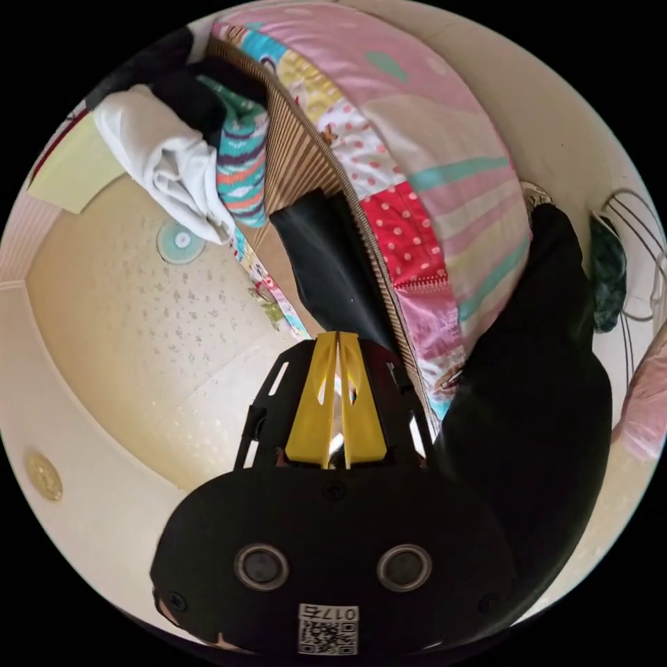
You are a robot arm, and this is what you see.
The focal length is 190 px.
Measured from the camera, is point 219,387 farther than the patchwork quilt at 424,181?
Yes

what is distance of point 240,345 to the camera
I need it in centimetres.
145.9 centimetres or so.

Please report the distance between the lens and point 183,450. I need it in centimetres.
The depth is 145.5 centimetres.

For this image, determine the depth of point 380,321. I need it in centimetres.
Close to 28.3 centimetres.

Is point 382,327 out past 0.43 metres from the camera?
No

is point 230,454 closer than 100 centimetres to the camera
No

